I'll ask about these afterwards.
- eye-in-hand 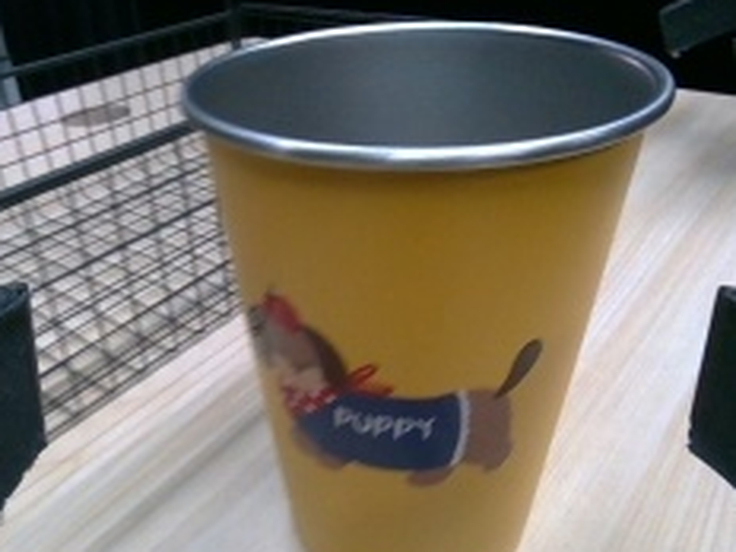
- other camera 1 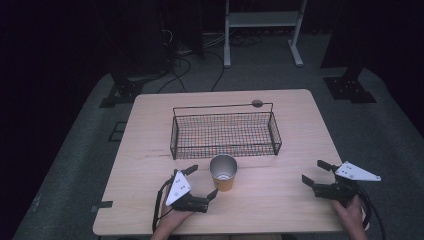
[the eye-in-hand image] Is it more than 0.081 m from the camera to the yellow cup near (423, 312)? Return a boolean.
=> True
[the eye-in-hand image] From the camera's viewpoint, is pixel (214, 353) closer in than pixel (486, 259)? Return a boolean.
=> False
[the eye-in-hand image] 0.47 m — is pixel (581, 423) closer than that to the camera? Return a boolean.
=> True
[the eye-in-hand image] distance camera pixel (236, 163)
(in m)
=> 0.11 m.
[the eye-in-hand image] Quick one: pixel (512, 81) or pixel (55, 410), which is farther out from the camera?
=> Pixel (55, 410).
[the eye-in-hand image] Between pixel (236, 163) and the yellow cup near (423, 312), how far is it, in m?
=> 0.04 m.
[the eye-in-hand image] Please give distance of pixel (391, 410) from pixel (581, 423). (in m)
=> 0.11 m.
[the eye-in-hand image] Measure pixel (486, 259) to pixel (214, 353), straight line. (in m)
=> 0.16 m.
